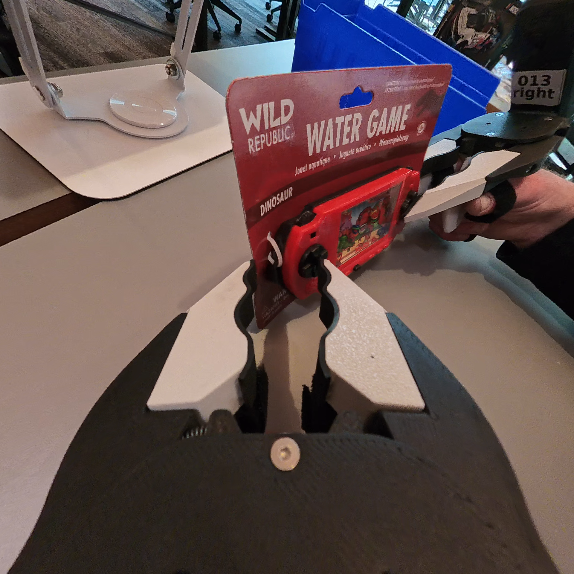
<question>Which is at less depth: point (550, 485) or point (15, 389)? Tell me briefly.</question>
<answer>Going with point (15, 389).</answer>
<question>Quick sanity check: point (432, 44) more than 200 mm out from the camera? Write 1 for yes and 0 for no.</question>
<answer>1</answer>
<question>Say whether point (366, 197) sits closer to the lens than point (413, 385) does. Write 1 for yes and 0 for no.</question>
<answer>0</answer>
<question>How far away from the viewer does point (249, 286) sit (mm)? Tell me briefly.</question>
<answer>Maybe 112 mm.</answer>
<question>Give the depth of point (233, 264) relative to the camera. (Unit: mm) Tell me briefly.</question>
<answer>Around 208 mm.</answer>
<question>Kindly provide the distance between point (249, 286) and point (432, 44). (Unit: mm) Tell me briefly.</question>
<answer>It comes to 575 mm.</answer>
